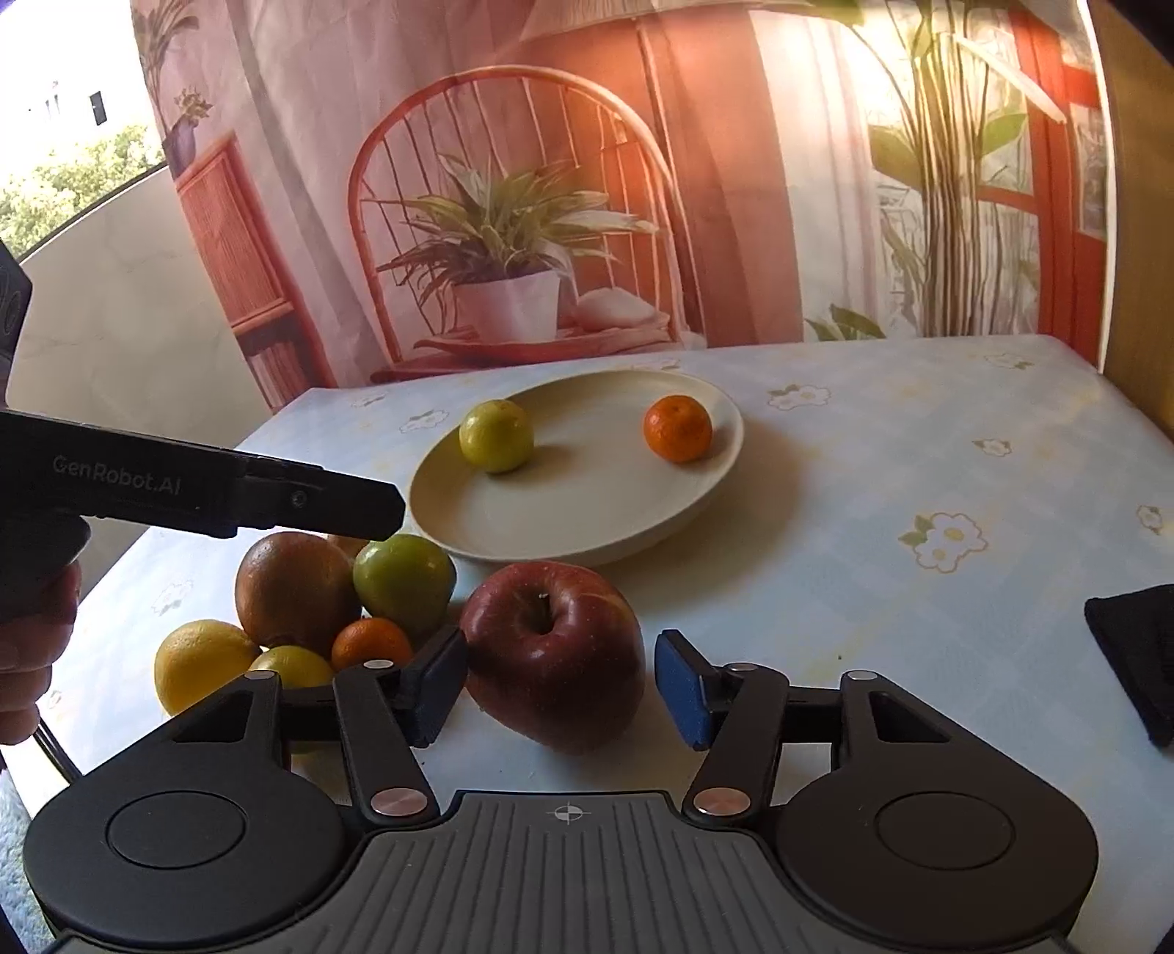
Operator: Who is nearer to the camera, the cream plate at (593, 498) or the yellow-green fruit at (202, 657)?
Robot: Should be the yellow-green fruit.
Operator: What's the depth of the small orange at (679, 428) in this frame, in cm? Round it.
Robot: The small orange at (679, 428) sits about 29 cm away.
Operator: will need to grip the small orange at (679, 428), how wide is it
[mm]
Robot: My estimate is 38 mm.
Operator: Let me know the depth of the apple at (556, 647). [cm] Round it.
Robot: 12 cm from the camera.
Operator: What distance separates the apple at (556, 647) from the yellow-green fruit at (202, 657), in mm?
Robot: I'd say 188 mm.
